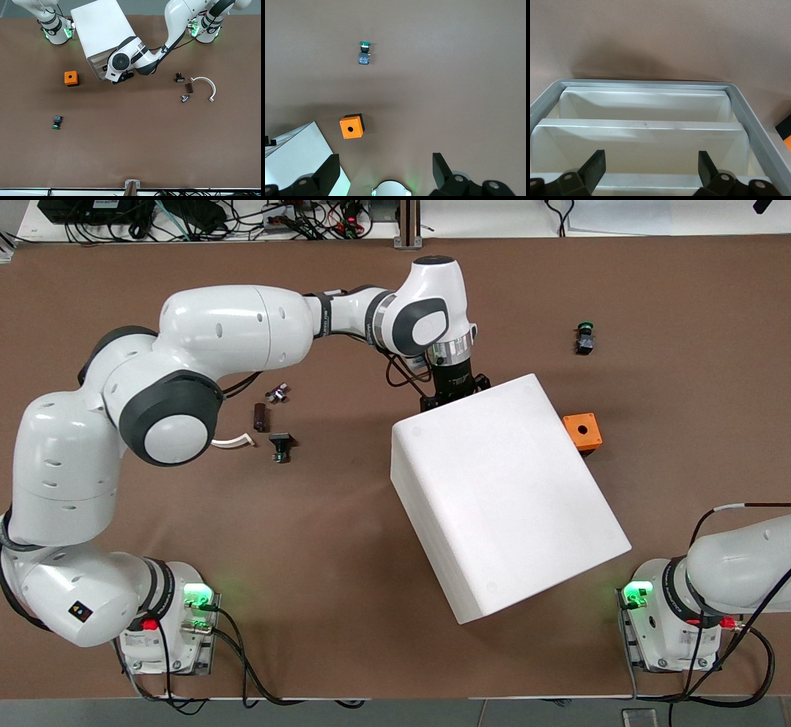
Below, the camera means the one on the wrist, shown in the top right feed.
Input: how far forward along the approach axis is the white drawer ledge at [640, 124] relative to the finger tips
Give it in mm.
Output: Around 28 millimeters to go.
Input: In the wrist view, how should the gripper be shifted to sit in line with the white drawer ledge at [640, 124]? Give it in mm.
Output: Shift 15 millimeters to the left and 30 millimeters up.
